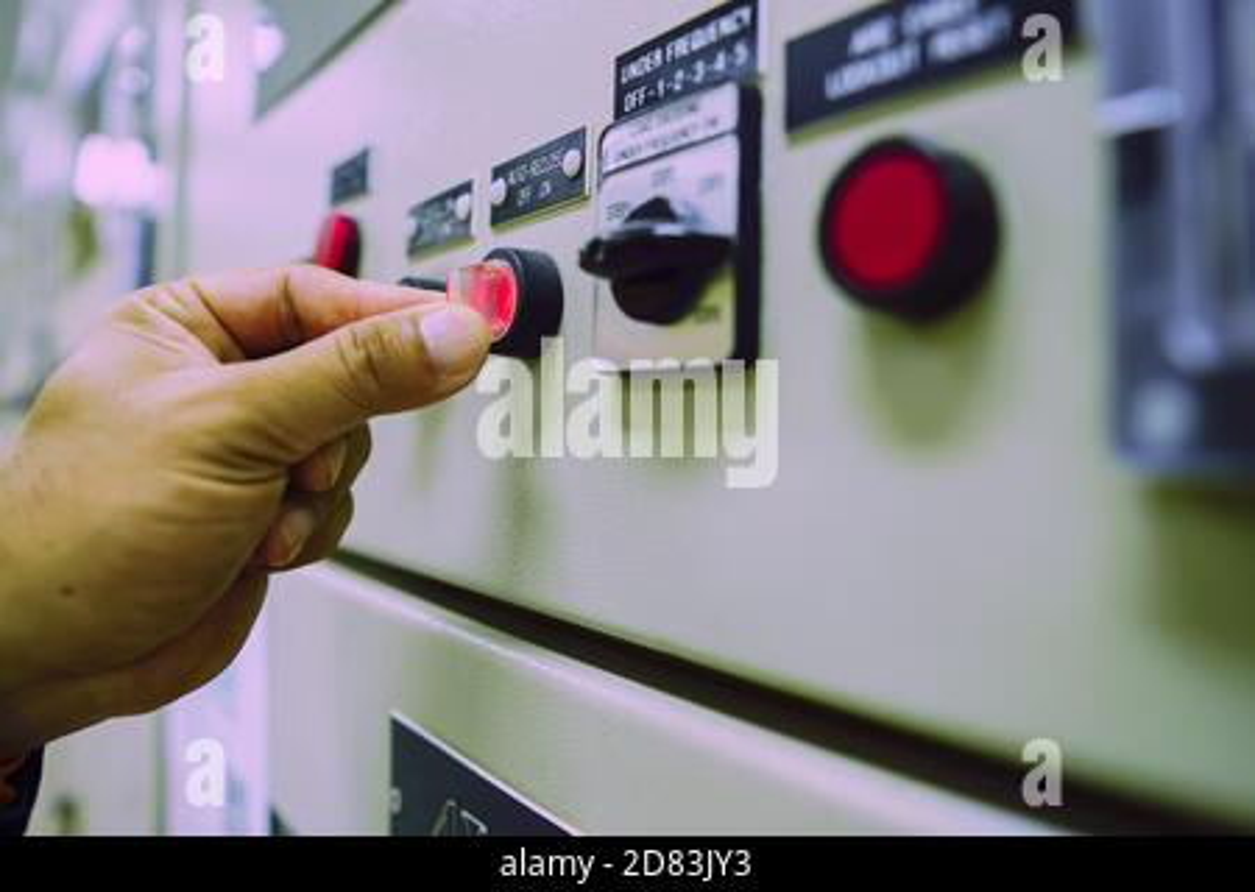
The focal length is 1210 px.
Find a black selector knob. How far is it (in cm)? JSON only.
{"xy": [656, 260], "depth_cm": 32.2}
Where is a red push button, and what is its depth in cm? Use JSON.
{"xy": [910, 229], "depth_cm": 27.1}
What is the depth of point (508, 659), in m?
0.409
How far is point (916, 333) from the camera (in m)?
0.282
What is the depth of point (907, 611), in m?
0.284
